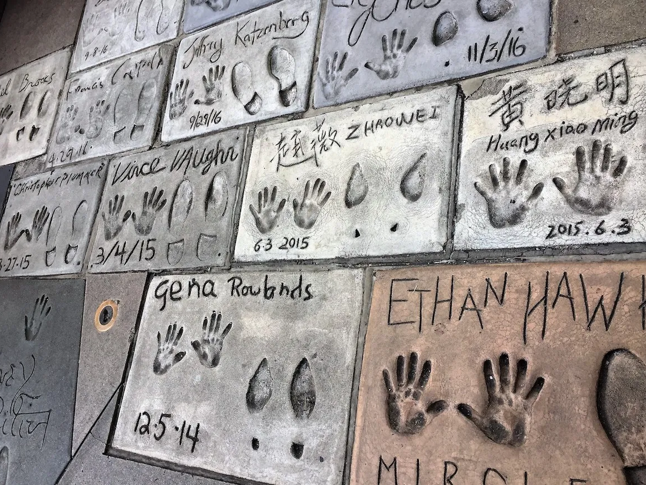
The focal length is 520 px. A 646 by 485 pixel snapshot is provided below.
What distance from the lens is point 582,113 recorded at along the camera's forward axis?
3.42ft

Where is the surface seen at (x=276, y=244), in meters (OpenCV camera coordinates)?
(-0.12, 0.00, 1.31)

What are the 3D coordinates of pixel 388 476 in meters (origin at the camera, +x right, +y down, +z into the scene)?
(0.13, 0.45, 1.00)

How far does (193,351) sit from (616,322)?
96 cm

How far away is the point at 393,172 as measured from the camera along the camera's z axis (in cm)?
122

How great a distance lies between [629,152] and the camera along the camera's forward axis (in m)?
0.98

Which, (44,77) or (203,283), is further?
(44,77)

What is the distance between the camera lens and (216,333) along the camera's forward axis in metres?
1.31

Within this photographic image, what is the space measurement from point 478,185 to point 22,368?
1490 mm

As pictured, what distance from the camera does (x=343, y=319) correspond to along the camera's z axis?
1.15 meters

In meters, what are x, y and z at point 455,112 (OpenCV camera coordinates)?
(0.30, -0.30, 1.19)

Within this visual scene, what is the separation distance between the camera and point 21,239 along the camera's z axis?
1.88 meters

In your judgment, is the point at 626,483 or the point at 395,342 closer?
the point at 626,483

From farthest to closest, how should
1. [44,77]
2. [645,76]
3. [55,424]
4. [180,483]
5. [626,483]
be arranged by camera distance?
[44,77] > [55,424] > [180,483] > [645,76] > [626,483]

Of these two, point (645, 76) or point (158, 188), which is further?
point (158, 188)

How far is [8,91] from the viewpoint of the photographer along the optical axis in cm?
230

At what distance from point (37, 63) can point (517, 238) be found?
219 cm

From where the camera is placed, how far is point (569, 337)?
3.02 ft

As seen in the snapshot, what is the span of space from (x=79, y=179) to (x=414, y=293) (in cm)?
134

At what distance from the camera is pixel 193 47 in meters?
1.76

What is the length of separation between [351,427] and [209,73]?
1186 millimetres

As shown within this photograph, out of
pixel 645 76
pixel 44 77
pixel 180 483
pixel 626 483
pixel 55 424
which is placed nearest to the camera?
pixel 626 483

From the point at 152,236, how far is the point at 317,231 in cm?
58
